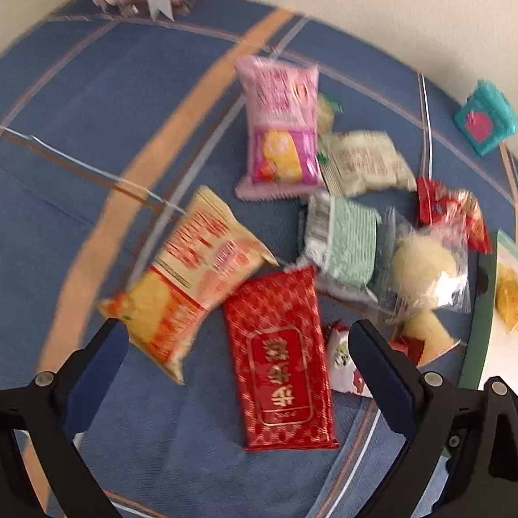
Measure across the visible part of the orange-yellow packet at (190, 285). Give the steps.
Physical size: about 9.0 cm
Endpoints: (138, 347), (242, 225)
Apparent size = sqrt((242 - 138)^2 + (347 - 225)^2) = 160 px
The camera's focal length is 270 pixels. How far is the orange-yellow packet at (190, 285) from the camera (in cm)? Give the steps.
Depth = focal length * physical size / apparent size = 270 * 9.0 / 160 = 15.2 cm
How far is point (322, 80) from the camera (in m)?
0.241
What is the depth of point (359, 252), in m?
0.162
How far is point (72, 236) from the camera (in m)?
0.170
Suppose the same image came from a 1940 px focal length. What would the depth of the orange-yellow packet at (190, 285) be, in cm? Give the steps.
Depth = focal length * physical size / apparent size = 1940 * 9.0 / 160 = 109.1 cm
